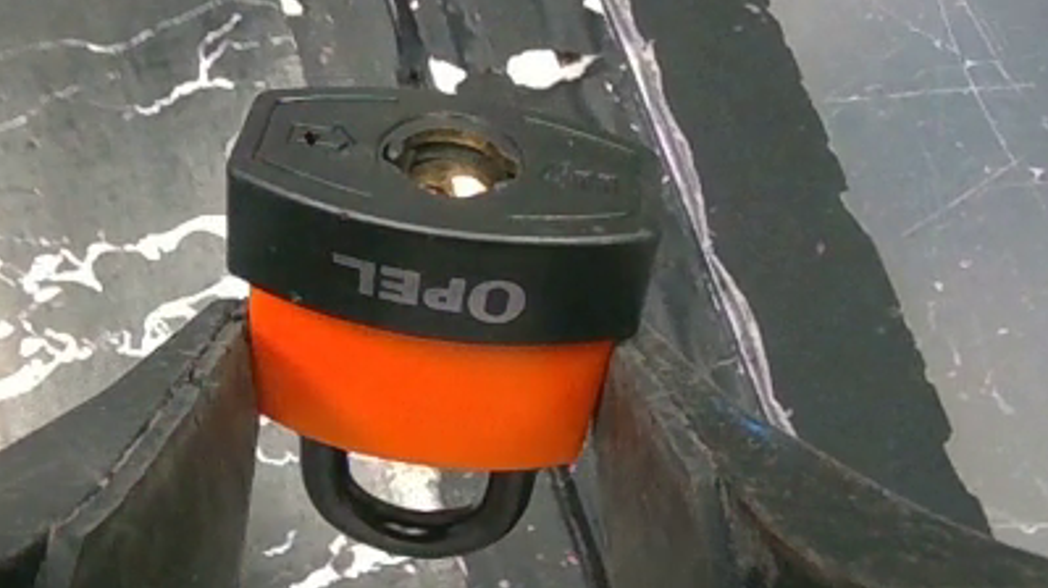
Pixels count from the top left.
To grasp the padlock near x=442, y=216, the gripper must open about 4.4 centimeters.
